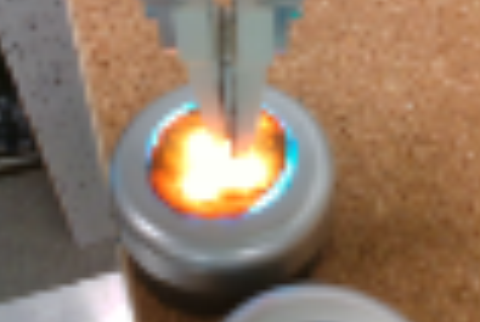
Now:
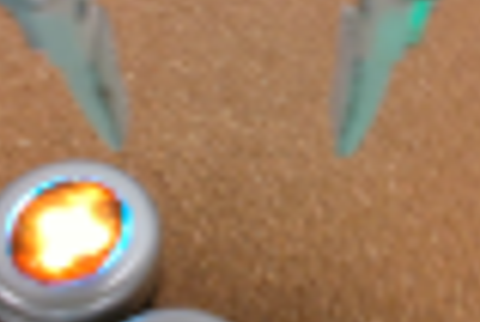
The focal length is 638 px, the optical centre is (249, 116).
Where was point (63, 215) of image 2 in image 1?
[216, 138]
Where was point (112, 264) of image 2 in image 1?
[264, 208]
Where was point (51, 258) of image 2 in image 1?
[192, 187]
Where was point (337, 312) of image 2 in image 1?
out of view
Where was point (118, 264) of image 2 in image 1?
[272, 210]
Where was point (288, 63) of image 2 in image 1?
out of view
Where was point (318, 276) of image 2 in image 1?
out of view
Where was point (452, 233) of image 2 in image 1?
out of view
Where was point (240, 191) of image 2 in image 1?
[444, 158]
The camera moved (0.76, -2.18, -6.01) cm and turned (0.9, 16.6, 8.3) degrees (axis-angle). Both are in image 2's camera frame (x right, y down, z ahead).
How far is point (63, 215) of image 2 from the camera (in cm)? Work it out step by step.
Same point in image 1: (216, 138)
Lens distortion: small
With the camera's turn undone = (216, 138) rotated by (-0.9, -16.6, -8.3) degrees = (28, 168)
Parallax in y = 168 - 215 = -47 px
Pixels from centre = 168 - 116 = 52 px
Depth = (focal length × move down - pixels from centre × move ahead) / parallax = (638 × (-2.18) - 52 × (-6.01)) / (-47) = (-1390.84 - (-312.52)) / (-47) = -1078.32 / (-47) = 22.9 cm
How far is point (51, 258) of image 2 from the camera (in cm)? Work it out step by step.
Same point in image 1: (192, 187)
Lens distortion: small
With the camera's turn undone = (192, 187) rotated by (-0.9, -16.6, -8.3) degrees = (8, 225)
Parallax in x = 8 - 51 = -43 px
Pixels from centre = 8 - 249 = -241 px
Depth = (focal length × move right - pixels from centre × move ahead) / parallax = (638 × 0.76 - (-241) × (-6.01)) / (-43) = (484.88 - 1448.41) / (-43) = -963.53 / (-43) = 22.4 cm
